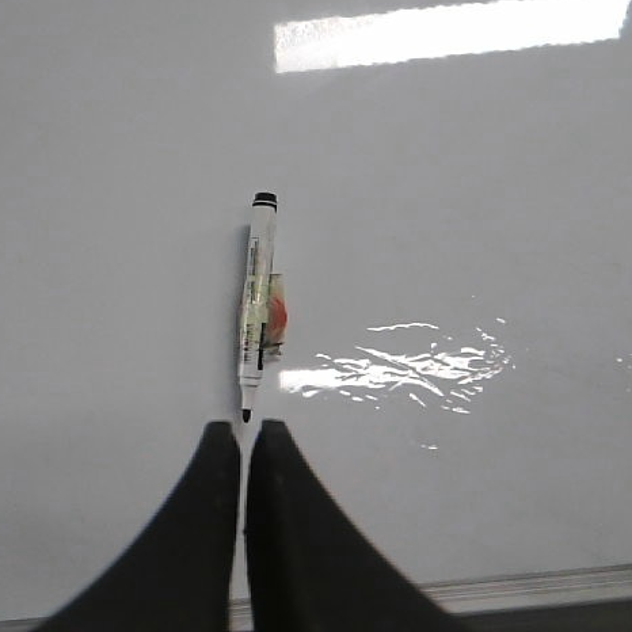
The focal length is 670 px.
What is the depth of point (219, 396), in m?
0.41
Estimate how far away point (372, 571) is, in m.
0.07
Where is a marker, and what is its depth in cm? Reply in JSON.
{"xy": [261, 244], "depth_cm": 41.0}
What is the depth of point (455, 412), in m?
0.41
